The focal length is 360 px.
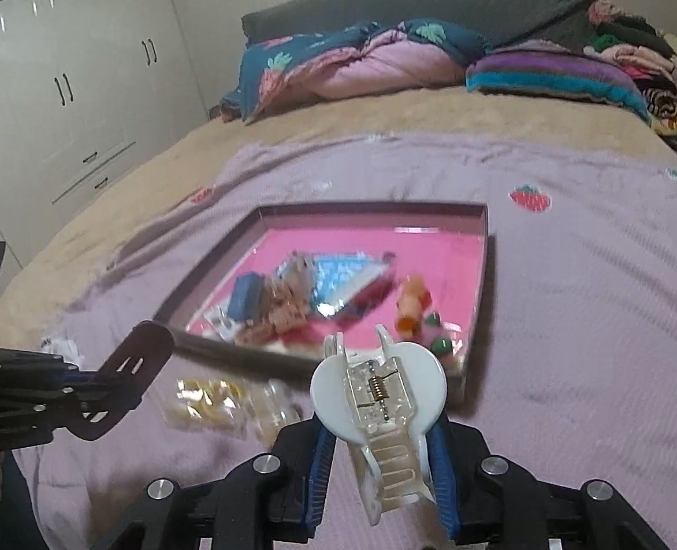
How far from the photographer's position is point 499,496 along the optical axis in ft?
0.194

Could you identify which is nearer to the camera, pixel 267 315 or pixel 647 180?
pixel 267 315

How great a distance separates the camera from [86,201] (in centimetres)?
186.4

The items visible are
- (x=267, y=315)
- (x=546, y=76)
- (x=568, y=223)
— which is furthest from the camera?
(x=546, y=76)

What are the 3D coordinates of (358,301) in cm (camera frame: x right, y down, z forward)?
(1.7, 2.3, 30.8)

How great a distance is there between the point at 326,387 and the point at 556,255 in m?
0.306

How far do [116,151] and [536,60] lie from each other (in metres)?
2.464

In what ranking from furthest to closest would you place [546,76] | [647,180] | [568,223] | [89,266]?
[546,76] > [89,266] > [647,180] > [568,223]

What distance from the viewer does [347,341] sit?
0.961 ft

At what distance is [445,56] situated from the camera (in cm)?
106.3

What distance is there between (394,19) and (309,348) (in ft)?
6.626

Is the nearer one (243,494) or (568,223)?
(243,494)

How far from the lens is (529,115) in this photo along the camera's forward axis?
2.410 ft

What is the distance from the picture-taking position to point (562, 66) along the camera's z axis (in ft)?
2.659

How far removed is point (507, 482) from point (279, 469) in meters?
0.052

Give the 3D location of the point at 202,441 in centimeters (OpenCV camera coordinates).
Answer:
(-11.2, 12.8, 24.5)

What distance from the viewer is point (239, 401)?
269 millimetres

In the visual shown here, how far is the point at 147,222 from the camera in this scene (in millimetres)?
715

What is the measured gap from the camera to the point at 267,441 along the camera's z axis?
0.214 meters

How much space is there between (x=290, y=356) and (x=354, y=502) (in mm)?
110

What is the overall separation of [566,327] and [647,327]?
0.266ft

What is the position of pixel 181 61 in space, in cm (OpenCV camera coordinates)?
(-132.6, -176.4, 231.9)

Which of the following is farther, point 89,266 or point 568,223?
point 89,266
